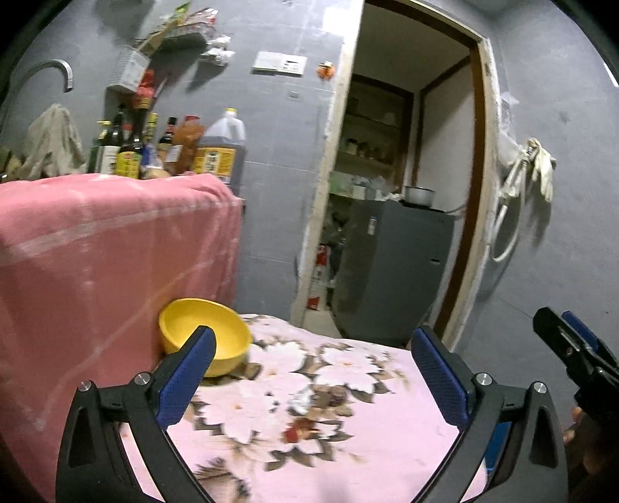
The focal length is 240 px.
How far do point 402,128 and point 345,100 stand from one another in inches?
59.00

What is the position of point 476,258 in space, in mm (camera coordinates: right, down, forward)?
(699, -10, 829)

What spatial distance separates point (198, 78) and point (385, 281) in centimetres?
124.9

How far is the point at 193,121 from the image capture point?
555mm

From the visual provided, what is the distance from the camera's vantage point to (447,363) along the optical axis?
7.4 cm

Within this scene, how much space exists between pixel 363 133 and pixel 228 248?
1872 mm

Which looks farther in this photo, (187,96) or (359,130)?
(359,130)

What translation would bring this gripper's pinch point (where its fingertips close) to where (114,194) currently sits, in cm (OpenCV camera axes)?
(-16.2, -8.9, 1.0)

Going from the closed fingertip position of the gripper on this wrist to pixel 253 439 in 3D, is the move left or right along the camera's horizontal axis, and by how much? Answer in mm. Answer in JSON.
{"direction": "left", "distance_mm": 62}

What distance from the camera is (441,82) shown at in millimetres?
1284

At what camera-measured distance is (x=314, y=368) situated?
345 mm

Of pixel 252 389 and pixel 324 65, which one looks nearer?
pixel 252 389

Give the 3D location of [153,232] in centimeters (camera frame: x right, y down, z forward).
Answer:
(-16.8, -3.0, 21.3)

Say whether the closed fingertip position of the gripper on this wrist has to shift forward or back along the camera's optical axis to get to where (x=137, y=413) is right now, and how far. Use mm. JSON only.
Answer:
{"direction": "back", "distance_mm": 85}

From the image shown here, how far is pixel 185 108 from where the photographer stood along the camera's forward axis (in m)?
0.605

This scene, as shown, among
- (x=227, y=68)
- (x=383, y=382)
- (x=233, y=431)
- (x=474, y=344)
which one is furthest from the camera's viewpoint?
(x=474, y=344)

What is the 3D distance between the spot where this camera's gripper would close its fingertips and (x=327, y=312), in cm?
165.5

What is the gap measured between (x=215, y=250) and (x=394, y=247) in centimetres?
94.8

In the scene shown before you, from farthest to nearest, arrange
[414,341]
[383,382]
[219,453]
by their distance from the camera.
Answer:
1. [383,382]
2. [219,453]
3. [414,341]

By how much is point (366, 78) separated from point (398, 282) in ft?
6.185

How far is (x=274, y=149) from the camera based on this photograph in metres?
0.676

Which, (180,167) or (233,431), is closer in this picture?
(233,431)

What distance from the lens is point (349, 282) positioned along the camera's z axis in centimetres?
142.2

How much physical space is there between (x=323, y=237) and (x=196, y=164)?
1.318 metres

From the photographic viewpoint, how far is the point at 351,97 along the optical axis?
5.819 ft

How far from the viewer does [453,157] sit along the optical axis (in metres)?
1.248

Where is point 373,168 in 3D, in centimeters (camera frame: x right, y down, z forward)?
(56.7, -82.8, 198.2)
